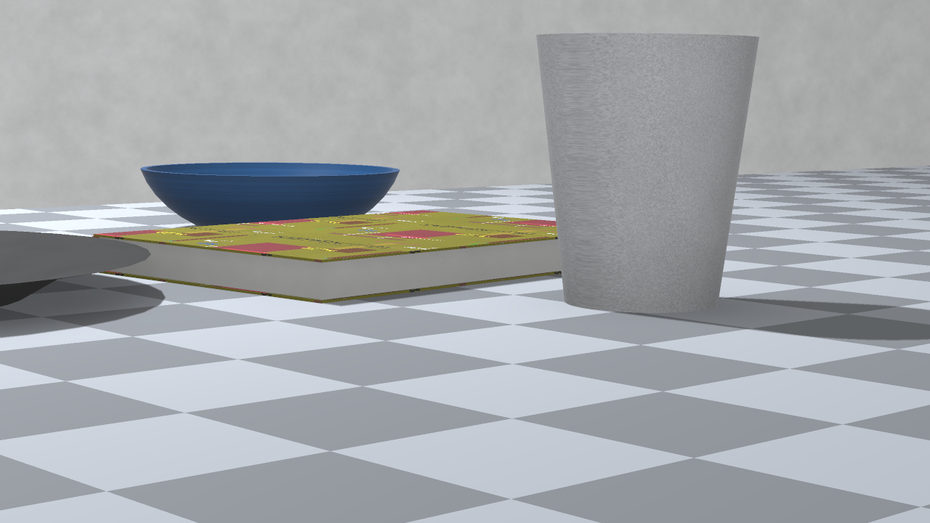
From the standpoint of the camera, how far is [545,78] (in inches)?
24.52

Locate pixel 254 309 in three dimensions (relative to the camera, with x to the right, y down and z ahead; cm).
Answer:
(-7.5, 1.7, 60.9)

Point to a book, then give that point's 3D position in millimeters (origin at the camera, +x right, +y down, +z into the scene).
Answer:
(347, 254), at (-45, -3, 646)

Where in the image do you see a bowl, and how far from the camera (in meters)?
(267, 192), 0.851 meters

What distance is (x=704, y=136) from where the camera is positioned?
0.603 meters

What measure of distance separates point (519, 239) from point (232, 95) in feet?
9.179

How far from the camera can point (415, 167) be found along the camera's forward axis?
3.594 meters

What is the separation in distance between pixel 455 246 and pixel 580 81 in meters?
0.107

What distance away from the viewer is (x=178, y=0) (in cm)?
339.4

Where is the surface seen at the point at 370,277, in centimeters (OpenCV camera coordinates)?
(-3.6, 0.6, 64.8)

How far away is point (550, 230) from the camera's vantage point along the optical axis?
0.760m

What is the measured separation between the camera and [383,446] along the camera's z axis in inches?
15.16

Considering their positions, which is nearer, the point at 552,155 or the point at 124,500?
the point at 124,500

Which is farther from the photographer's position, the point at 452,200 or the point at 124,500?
the point at 452,200

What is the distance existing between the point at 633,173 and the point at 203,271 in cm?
18.2

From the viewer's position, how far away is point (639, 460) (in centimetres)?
37.3

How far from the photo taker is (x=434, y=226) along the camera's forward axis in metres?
0.772

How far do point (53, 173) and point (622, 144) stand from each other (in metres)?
2.885

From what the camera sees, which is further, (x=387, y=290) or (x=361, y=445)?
(x=387, y=290)
